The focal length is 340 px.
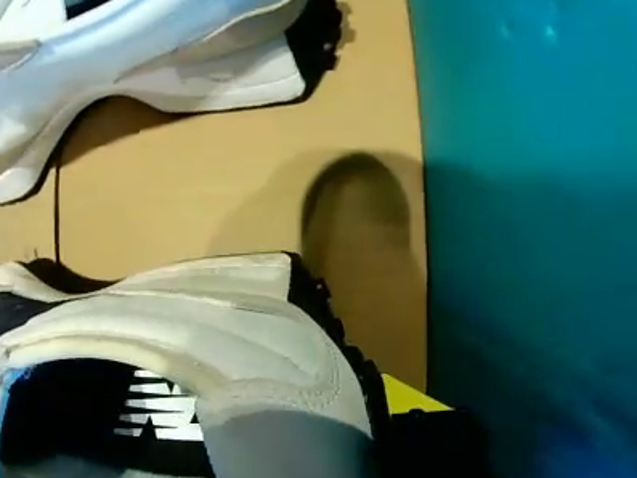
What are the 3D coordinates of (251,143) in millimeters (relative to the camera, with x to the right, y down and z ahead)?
(-33, -46, 155)

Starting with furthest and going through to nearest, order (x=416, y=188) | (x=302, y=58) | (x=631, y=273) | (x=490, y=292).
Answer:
(x=416, y=188), (x=302, y=58), (x=490, y=292), (x=631, y=273)

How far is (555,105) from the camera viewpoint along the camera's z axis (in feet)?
0.192

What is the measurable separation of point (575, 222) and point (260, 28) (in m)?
0.115

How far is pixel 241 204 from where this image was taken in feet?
0.511

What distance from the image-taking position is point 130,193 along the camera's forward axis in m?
0.156

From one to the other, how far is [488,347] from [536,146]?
0.066 m

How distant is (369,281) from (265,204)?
0.198 ft

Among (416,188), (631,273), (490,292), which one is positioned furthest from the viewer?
(416,188)

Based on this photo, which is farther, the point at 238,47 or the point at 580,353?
the point at 238,47

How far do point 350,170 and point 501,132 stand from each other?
0.262ft

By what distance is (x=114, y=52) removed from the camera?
8.0 centimetres

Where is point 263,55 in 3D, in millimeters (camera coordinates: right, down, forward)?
(-24, -75, 123)

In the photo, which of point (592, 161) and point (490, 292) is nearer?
point (592, 161)

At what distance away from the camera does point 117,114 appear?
155 mm

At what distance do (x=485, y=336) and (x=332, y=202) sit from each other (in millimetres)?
89

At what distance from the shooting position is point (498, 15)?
7.3 cm

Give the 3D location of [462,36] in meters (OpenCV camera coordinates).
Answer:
(0.050, -0.075, 0.099)

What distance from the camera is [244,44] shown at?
0.366 feet

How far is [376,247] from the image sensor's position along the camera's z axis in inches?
6.11

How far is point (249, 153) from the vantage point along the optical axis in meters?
0.155

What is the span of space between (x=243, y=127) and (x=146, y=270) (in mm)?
86

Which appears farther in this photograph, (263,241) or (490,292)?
(263,241)
